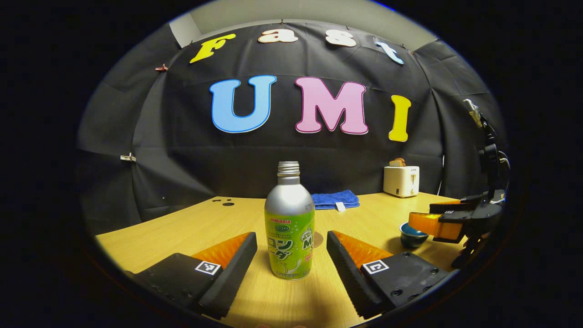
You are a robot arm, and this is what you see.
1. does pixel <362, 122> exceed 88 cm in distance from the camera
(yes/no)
No
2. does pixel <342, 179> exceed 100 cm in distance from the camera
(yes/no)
No
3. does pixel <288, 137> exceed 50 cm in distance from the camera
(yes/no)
Yes
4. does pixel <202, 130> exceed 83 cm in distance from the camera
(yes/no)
No
